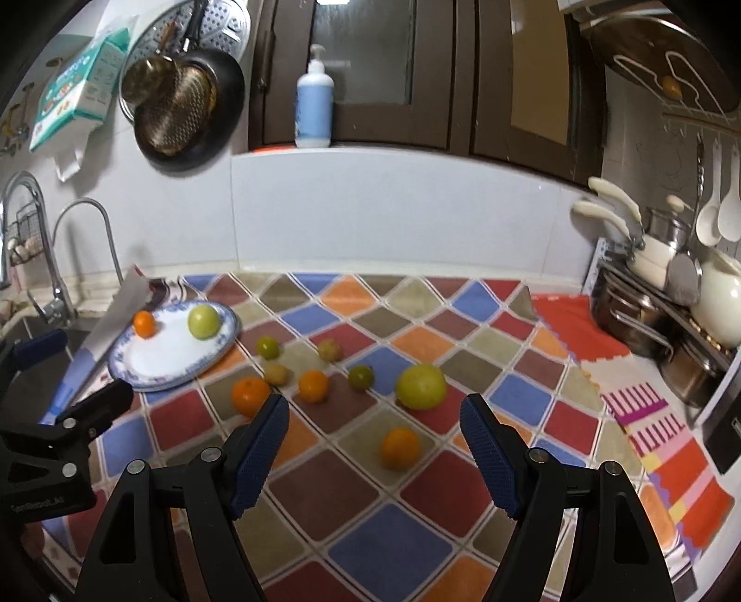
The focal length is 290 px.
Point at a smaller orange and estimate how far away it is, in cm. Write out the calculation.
Pixel: (315, 383)
Opposite edges: (312, 370), (315, 403)
Apparent size = √((315 − 312)² + (403 − 370)²) = 33 px
Actual size ≈ 3.3 cm
Distance from the camera = focal length × actual size ÷ apparent size = 290 × 3.3 ÷ 33 = 29.0 cm
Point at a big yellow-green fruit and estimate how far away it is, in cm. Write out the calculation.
Pixel: (420, 385)
Opposite edges: (395, 387), (446, 387)
Apparent size = 446 − 395 = 51 px
Actual size ≈ 5.0 cm
Distance from the camera = focal length × actual size ÷ apparent size = 290 × 5.0 ÷ 51 = 28.4 cm
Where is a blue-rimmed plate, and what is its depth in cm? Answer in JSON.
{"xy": [166, 360], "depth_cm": 30.4}
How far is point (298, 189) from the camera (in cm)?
40.5
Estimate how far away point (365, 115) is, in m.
0.402
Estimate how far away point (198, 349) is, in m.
0.330
